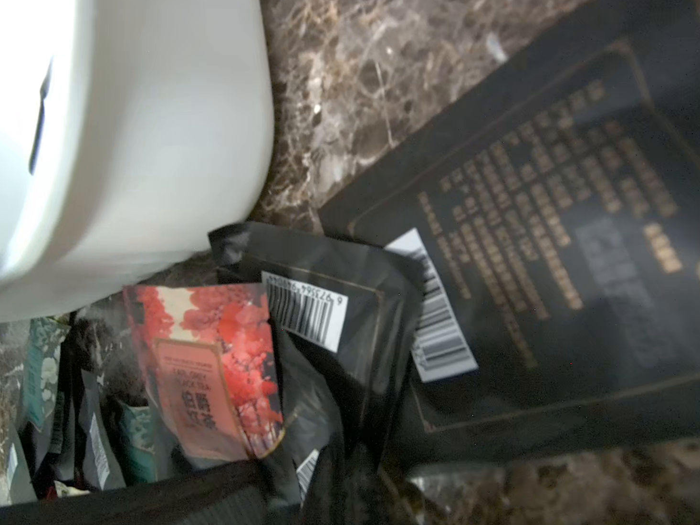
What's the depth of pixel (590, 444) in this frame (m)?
0.067
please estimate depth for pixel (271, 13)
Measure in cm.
12.0
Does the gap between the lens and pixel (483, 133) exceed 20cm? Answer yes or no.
no
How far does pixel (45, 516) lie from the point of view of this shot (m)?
0.081
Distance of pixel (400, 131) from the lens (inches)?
3.6
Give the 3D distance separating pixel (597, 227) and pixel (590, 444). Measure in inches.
1.6
